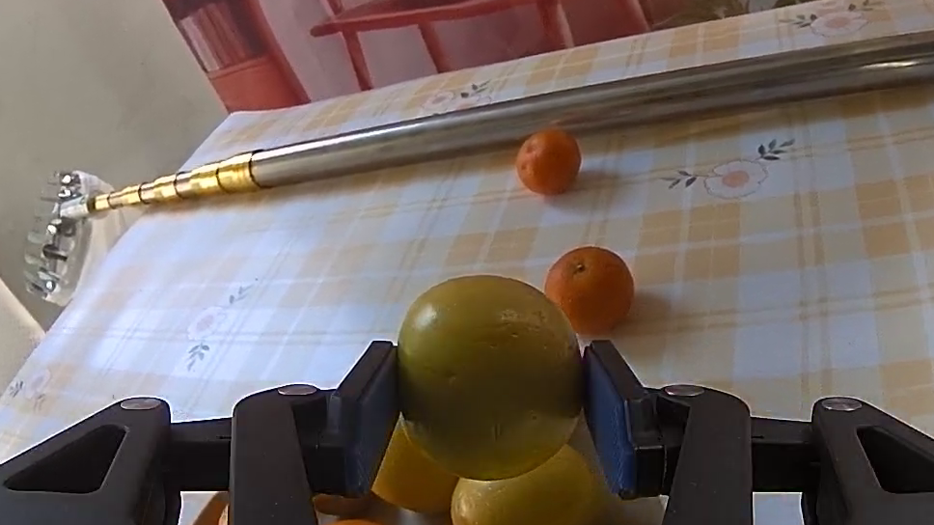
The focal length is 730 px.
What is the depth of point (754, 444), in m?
0.085
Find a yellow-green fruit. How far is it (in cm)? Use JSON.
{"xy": [489, 370], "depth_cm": 12.4}
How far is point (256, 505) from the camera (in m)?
0.066
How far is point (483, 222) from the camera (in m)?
0.398
